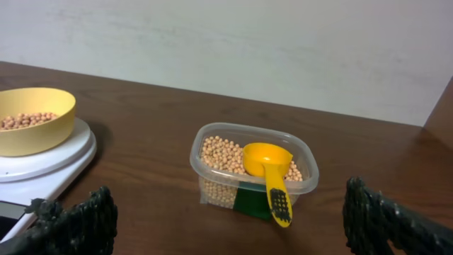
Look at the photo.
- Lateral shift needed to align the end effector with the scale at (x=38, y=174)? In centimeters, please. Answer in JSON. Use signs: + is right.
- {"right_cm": -21.9}
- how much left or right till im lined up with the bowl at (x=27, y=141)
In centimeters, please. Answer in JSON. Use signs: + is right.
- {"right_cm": -22.6}
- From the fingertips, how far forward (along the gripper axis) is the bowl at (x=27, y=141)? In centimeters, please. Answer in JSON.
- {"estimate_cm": 15.6}
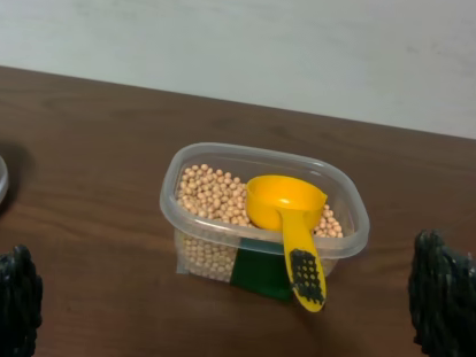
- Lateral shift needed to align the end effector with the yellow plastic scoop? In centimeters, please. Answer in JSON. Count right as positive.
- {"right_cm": 4.5}
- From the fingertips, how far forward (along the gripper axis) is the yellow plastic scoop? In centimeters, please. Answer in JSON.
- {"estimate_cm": 16.4}
